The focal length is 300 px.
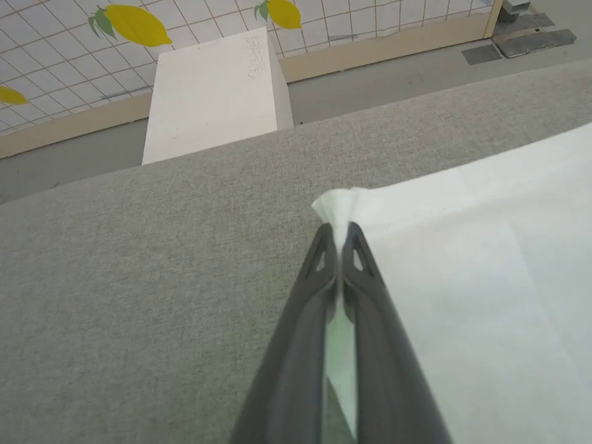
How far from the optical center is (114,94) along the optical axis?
0.694 m

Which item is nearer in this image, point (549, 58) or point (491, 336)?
point (491, 336)

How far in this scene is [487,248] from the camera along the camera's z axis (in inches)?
5.08

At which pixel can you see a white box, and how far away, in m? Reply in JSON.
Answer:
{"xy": [213, 93], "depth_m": 0.538}

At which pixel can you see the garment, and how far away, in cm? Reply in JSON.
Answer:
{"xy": [552, 247], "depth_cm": 12.3}

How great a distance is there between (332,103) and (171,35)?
0.340 metres

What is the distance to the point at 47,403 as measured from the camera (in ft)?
0.465

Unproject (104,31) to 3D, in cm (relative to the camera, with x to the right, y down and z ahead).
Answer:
(-34.7, -34.6, 56.2)

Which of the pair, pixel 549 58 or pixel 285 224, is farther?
pixel 549 58

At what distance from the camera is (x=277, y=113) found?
1.639ft

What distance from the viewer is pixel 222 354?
5.07 inches

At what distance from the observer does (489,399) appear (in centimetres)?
10.6

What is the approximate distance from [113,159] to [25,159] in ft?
0.922

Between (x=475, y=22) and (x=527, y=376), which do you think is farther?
(x=475, y=22)

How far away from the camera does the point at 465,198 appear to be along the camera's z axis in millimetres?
141

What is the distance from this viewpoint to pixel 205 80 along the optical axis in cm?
55.6

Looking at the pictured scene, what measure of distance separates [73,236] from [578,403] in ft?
0.835

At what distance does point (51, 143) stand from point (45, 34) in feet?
1.109

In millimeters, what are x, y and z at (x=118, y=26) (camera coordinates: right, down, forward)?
(-320, -353, 555)
